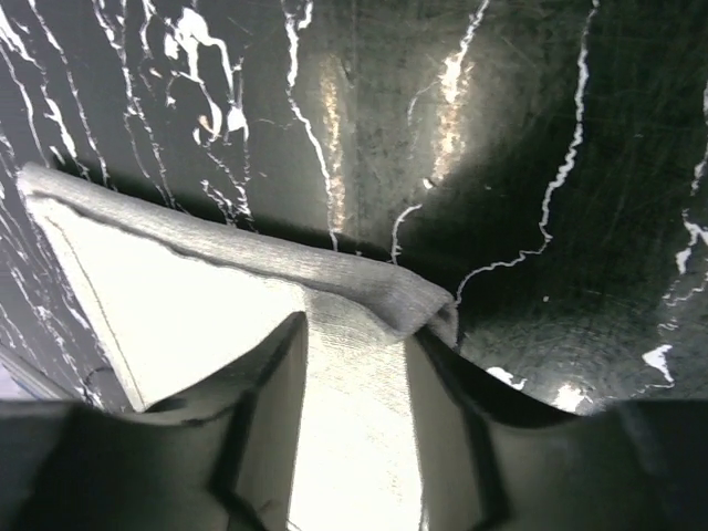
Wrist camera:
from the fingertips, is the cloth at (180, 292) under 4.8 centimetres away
no
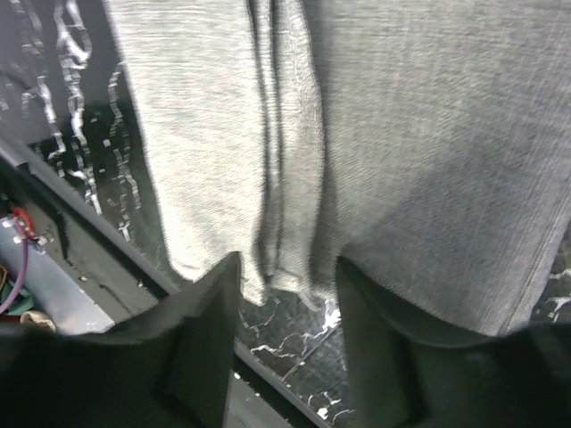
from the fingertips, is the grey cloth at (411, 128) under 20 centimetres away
yes
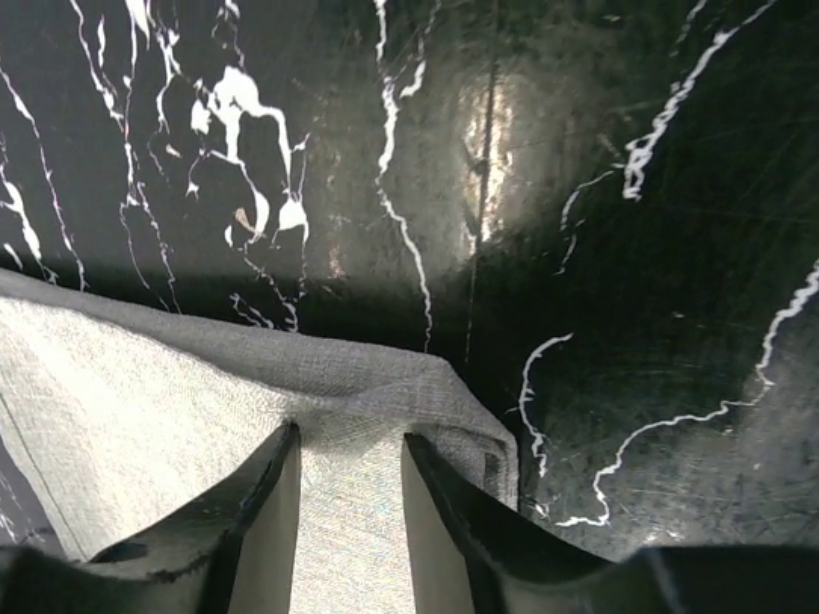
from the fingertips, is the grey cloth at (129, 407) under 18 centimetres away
yes
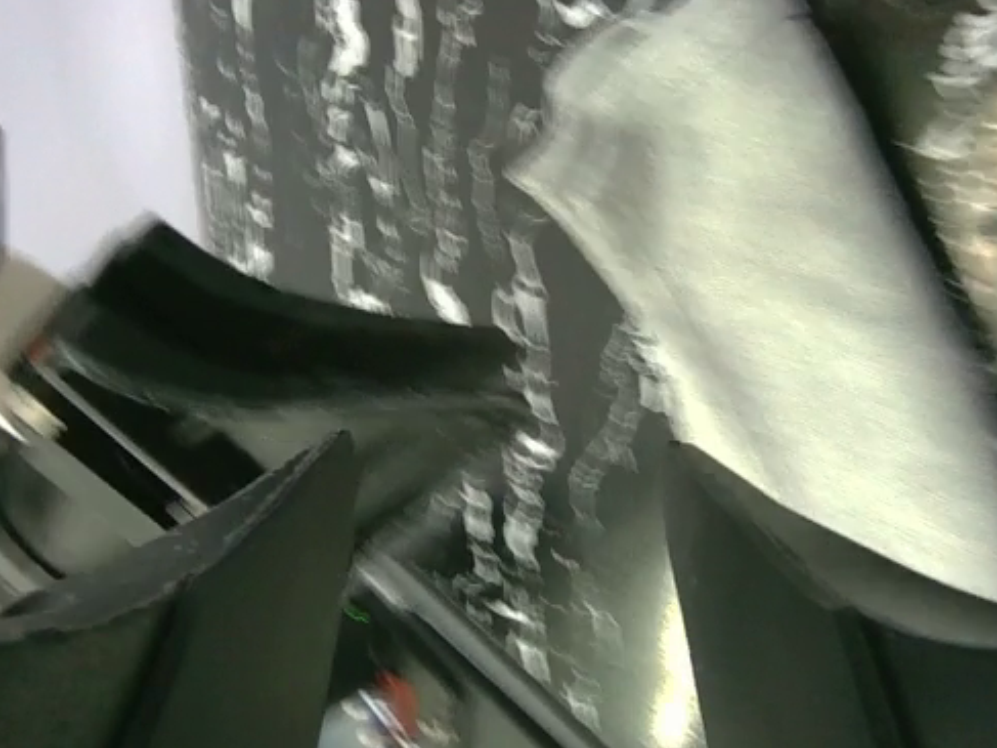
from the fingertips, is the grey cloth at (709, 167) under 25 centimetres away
yes
